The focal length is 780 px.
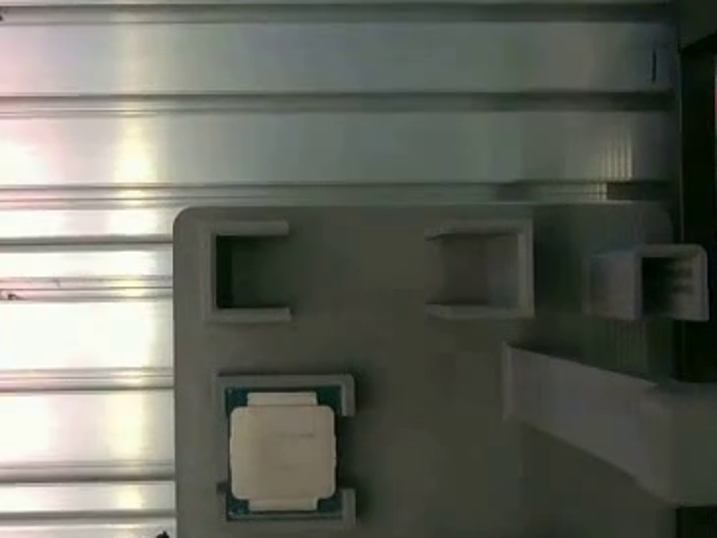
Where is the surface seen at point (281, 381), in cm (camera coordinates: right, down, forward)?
(-3.2, 4.6, 31.9)

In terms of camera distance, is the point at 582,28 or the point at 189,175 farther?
the point at 582,28

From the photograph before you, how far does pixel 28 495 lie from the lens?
321mm

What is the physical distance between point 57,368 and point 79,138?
100 millimetres

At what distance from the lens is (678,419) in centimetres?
20.8

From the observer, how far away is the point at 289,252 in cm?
33.0

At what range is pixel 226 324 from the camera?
32.6cm

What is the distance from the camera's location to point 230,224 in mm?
292

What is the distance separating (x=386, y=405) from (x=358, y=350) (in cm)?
2.6

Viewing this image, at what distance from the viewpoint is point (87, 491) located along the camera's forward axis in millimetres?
325

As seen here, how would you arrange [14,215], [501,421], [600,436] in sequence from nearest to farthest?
[600,436], [14,215], [501,421]

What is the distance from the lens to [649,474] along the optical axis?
0.700ft

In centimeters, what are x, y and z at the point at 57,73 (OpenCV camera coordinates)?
(-12.9, -8.4, 32.2)

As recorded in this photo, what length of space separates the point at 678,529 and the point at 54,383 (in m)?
0.279

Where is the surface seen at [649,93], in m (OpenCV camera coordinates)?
(0.128, -0.078, 0.361)

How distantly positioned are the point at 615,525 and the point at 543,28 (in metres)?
0.220

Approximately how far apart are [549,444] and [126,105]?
0.234 m

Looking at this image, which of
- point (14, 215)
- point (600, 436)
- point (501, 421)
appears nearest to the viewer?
point (600, 436)

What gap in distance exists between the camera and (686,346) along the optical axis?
0.348 meters

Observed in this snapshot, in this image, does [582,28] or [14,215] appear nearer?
[14,215]

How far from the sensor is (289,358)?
330mm

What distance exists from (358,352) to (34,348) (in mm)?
139
